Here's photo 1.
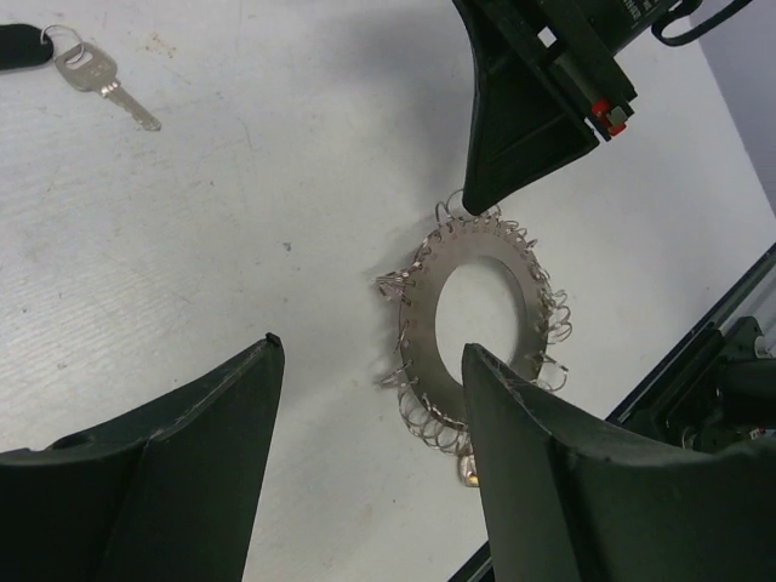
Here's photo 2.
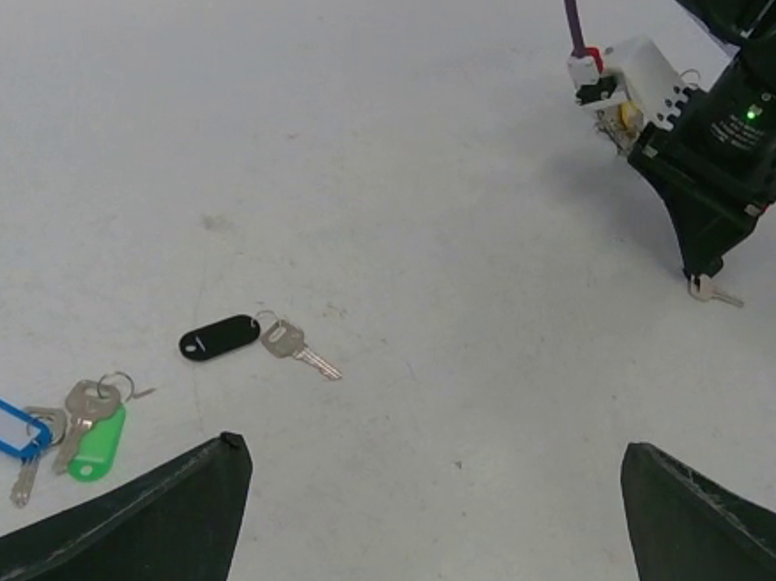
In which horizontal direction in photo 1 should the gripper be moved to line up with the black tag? Left.
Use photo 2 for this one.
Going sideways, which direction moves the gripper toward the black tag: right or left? Left.
